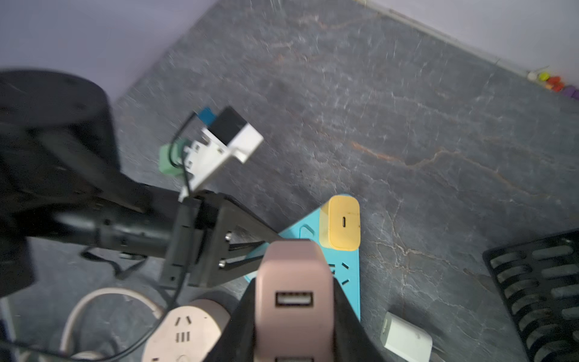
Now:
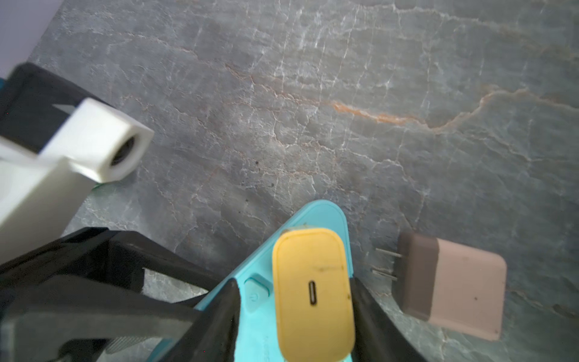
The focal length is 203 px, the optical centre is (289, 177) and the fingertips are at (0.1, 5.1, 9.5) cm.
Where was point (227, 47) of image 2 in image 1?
[287, 98]
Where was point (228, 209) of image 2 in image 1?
[279, 197]
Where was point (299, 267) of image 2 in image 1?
[340, 210]
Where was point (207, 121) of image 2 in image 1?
[270, 140]
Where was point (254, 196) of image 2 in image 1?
[297, 191]
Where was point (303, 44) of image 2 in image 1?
[337, 105]
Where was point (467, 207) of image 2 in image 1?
[423, 211]
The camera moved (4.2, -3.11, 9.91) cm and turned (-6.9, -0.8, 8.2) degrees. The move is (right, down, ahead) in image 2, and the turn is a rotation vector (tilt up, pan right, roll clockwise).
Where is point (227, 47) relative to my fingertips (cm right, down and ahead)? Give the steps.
Match in image 1: (287, 98)
Lens distortion: small
Corrected for the turn = (287, 98) rotated by (6.9, 0.8, -8.2) degrees = (276, 69)
Parallax in x = 276 - 227 = 49 px
Pixels from centre = 276 - 289 = -13 px
Depth = (focal length · move right - pixels from centre · move ahead) / parallax = (203 · 4.2 - (-13) · 9.91) / 49 = (852.6 - (-128.83)) / 49 = 981.43 / 49 = 20.0 cm
Right of the camera ≈ -6.2 cm
Down from the camera ≈ -11.9 cm
From the fingertips = (right, down, depth) - fingertips = (-6.2, -11.9, 20.0) - (0.1, 5.1, 9.5) = (-6.3, -17.0, 10.5) cm
Between the fingers? no
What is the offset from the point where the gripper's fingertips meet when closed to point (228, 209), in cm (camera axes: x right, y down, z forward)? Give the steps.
Match in image 1: (279, 197)
Lens distortion: small
Corrected for the turn = (279, 197) rotated by (6.9, 0.8, -8.2) degrees = (283, 174)
Parallax in x = 283 - 228 = 55 px
Pixels from centre = 283 - 289 = -6 px
Depth = (focal length · move right - pixels from centre · move ahead) / parallax = (203 · 4.2 - (-6) · 9.91) / 55 = (852.6 - (-59.46)) / 55 = 912.06 / 55 = 16.6 cm
Right of the camera = (x - centre x) · depth / focal length = (228 - 289) · 16.6 / 203 = -5.0 cm
Down from the camera = (y - centre y) · depth / focal length = (209 - 177) · 16.6 / 203 = 2.6 cm
From the fingertips = (right, down, depth) - fingertips = (-5.0, 2.6, 16.6) - (0.1, 5.1, 9.5) = (-5.1, -2.5, 7.1) cm
Between the fingers? no
